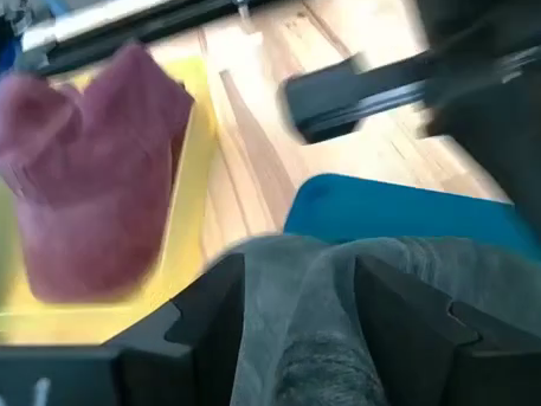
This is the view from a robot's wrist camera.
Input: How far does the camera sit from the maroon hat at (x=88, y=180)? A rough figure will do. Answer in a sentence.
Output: The maroon hat at (x=88, y=180) sits about 28 centimeters away.
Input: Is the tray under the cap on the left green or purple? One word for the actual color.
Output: Yellow
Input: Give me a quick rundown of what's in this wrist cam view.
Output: A wood-grain tabletop with a maroon cap in a yellow tray on the left and a flat teal-blue item on the right. The black gripper fingers at the bottom are closed on a soft dark grey fabric item. Another black piece of hardware, blurred, reaches in from the upper right.
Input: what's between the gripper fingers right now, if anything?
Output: Soft dark grey fabric item
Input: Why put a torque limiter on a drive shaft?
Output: It slips or disengages on overload so the drivetrain doesn't get damaged.
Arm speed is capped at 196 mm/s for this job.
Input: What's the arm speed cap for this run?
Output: 196 mm/s
